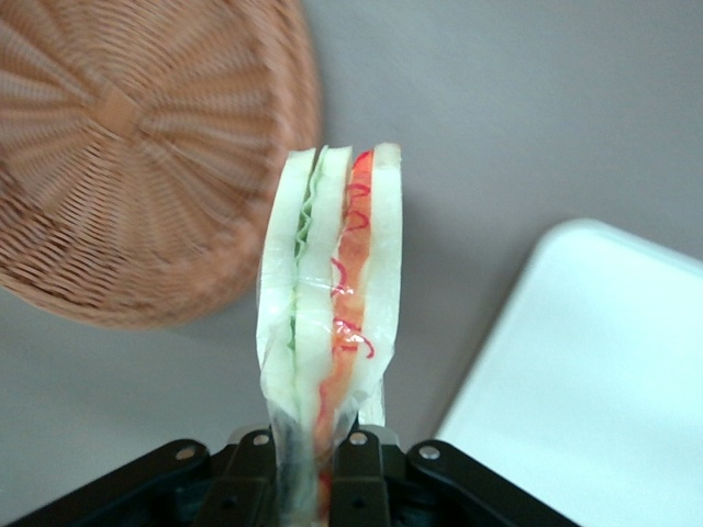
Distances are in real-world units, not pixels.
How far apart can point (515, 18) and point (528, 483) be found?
36.8 centimetres

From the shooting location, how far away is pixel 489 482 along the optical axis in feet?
0.32

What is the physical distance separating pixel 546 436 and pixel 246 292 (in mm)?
278

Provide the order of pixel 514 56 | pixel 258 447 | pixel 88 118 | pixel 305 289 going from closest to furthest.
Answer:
pixel 258 447 → pixel 305 289 → pixel 514 56 → pixel 88 118

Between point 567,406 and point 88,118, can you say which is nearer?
point 88,118

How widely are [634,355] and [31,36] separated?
0.49 m

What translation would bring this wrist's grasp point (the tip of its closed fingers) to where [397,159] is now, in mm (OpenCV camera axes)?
(29, -97, 9)

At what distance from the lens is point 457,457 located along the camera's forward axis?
0.352ft

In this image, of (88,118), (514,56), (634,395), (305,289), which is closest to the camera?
(305,289)

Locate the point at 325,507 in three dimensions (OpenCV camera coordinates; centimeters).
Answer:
(-0.7, 6.2, 11.0)

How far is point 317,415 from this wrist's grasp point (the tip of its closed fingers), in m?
0.04

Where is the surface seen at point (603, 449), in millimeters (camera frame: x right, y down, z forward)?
(210, 152, 357)

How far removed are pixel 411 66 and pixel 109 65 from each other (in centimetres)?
20.6

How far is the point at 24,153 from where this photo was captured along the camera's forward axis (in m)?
0.32

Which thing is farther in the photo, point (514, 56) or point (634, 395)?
point (634, 395)

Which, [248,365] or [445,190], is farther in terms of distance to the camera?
[248,365]

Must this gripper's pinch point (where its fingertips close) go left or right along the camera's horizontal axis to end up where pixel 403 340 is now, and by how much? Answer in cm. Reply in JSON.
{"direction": "right", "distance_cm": 5.2}

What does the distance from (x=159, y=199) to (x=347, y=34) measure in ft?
0.58

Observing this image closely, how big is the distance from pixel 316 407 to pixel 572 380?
0.951 ft

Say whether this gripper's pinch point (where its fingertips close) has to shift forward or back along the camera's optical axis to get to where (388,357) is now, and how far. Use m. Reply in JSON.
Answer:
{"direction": "back", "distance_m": 0.031}

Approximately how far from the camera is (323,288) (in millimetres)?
137

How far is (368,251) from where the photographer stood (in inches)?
5.69

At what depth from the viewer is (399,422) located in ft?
1.21

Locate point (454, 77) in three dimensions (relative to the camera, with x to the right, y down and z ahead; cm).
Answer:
(6.6, -12.8, 28.3)

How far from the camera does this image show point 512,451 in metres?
0.36

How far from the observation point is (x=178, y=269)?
1.040 feet

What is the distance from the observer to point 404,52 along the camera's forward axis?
0.920 feet
